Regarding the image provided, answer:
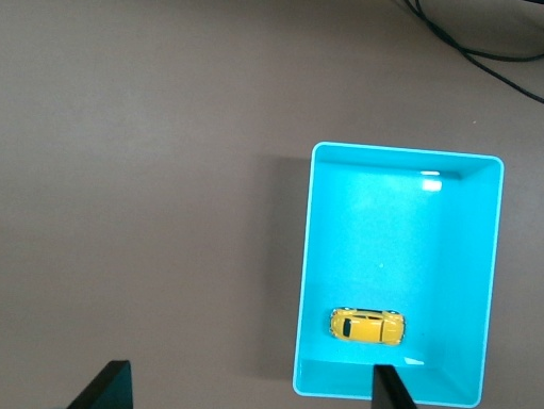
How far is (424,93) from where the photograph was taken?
61.2 centimetres

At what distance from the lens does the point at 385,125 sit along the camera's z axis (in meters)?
0.612

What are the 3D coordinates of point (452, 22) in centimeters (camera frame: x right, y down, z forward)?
(26.9, -26.9, 61.3)

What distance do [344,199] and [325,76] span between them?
0.185m

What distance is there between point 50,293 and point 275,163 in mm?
391

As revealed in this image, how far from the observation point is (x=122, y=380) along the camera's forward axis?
142 millimetres

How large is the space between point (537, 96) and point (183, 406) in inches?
27.84

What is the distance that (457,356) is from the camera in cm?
53.4

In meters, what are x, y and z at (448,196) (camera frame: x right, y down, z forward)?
(0.259, -0.011, 0.595)

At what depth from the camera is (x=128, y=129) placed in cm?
62.1

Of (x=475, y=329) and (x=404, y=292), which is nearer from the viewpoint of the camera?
(x=475, y=329)

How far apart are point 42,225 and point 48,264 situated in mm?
60

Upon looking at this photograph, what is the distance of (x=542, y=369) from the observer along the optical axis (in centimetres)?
60.0

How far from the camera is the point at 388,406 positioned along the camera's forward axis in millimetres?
121

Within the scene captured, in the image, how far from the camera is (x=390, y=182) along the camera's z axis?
1.984 ft

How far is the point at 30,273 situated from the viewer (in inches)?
24.45

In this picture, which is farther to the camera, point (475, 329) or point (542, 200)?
point (542, 200)

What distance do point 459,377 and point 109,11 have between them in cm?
71.6

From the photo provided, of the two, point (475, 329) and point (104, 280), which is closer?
point (475, 329)

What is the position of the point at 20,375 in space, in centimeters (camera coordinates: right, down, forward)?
(-38.2, 26.0, 61.9)

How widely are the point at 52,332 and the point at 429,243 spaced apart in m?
0.581
